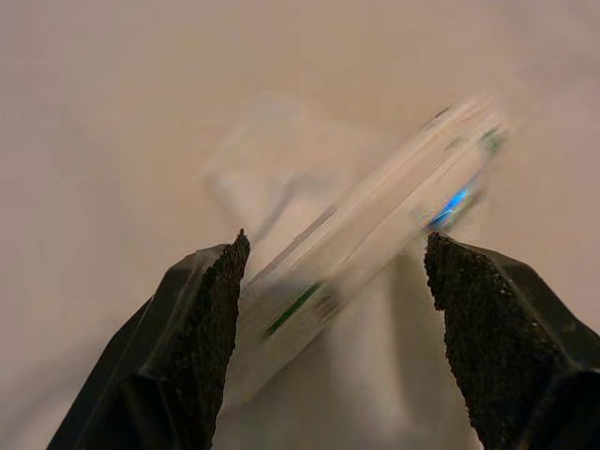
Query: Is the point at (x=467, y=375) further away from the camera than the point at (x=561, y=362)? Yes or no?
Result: yes
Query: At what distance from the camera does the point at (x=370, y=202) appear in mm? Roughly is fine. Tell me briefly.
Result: It's 110 millimeters away.
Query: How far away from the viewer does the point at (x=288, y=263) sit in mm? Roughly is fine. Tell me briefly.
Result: Looks like 102 millimeters.
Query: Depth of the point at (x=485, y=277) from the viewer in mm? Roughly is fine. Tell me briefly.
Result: Maybe 75 millimeters.
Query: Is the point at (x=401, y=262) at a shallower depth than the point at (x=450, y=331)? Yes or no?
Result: no
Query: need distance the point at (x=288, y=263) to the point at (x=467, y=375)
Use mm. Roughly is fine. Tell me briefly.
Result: They're about 50 millimeters apart.
